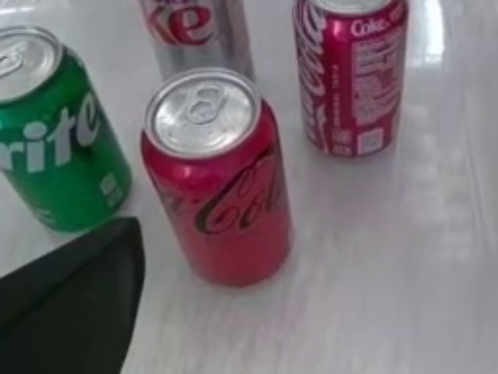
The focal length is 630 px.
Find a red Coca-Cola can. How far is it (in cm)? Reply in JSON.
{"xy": [213, 164], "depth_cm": 27.9}
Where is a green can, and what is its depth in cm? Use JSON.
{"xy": [28, 104], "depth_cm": 30.9}
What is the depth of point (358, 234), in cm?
38.9
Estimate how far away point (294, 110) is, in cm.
45.6
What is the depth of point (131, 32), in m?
0.523
